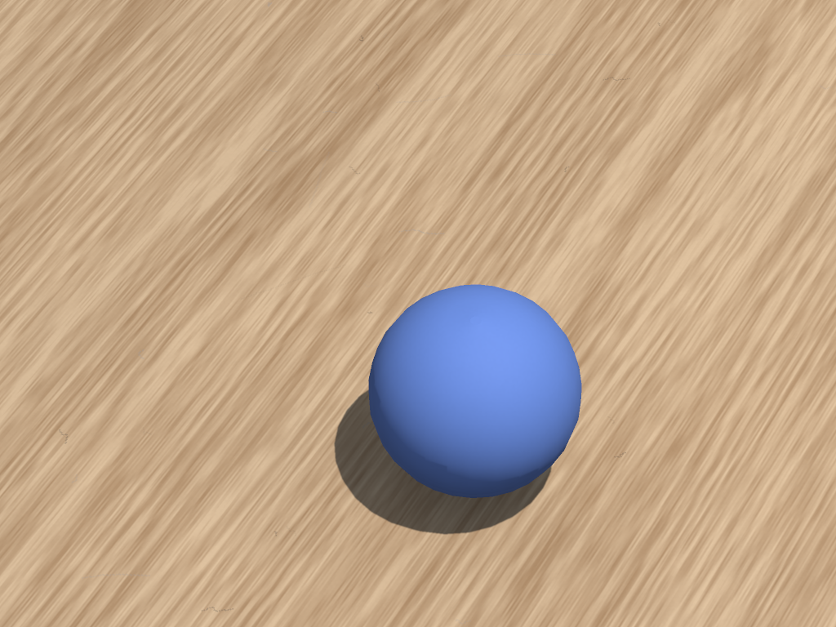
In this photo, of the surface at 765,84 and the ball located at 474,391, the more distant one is the surface at 765,84.
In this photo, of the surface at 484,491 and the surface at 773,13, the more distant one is the surface at 773,13.
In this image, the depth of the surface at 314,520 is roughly 623mm.
